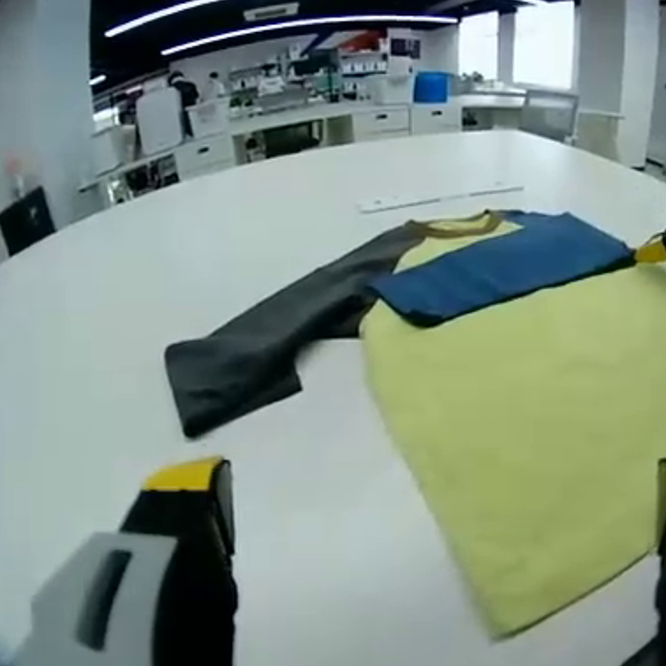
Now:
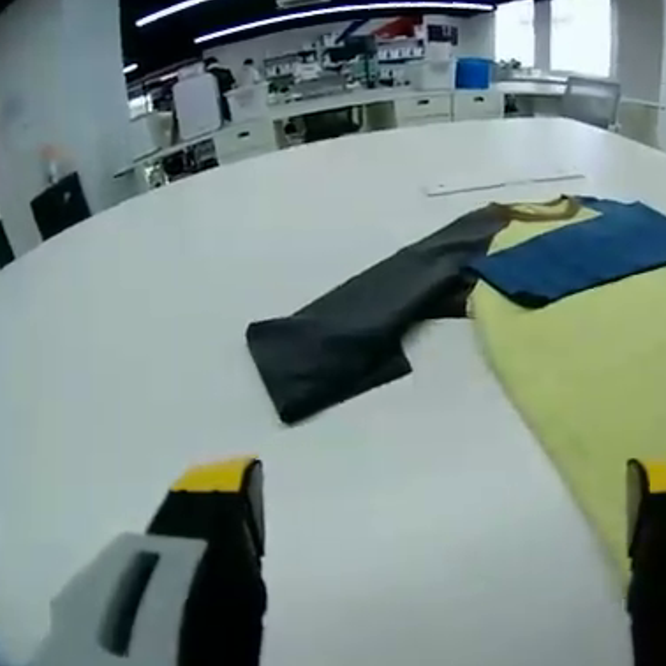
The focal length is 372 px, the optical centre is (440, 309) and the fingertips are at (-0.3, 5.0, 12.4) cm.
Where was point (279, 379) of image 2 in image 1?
[186, 397]
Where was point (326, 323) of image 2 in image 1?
[235, 343]
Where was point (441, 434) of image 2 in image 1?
[318, 451]
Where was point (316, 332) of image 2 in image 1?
[224, 352]
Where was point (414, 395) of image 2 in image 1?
[301, 414]
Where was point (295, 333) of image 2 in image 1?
[206, 354]
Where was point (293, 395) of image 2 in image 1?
[195, 412]
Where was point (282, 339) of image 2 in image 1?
[194, 359]
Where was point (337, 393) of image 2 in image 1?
[233, 410]
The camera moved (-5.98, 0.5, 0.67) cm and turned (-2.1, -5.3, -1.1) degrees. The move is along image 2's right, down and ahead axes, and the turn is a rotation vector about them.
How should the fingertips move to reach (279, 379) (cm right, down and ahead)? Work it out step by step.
Same point in image 1: (186, 397)
Lens distortion: too large to triangulate
Depth by eye ≈ 24.7 cm
Right of the camera ≈ -11.7 cm
Down from the camera ≈ 5.1 cm
Offset = (right, down, depth) - fingertips = (-11.7, 5.1, 24.7) - (-0.3, 5.0, 12.4) = (-11.4, 0.1, 12.3) cm
Is that point where the fingertips would close? no
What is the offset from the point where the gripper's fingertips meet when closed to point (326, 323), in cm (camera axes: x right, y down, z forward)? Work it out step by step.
Same point in image 1: (235, 343)
Lens distortion: too large to triangulate
Depth by eye ≈ 29.0 cm
Right of the camera ≈ -9.2 cm
Down from the camera ≈ 1.1 cm
Offset = (right, down, depth) - fingertips = (-9.2, 1.1, 29.0) - (-0.3, 5.0, 12.4) = (-8.9, -3.9, 16.6) cm
Is that point where the fingertips would close? no
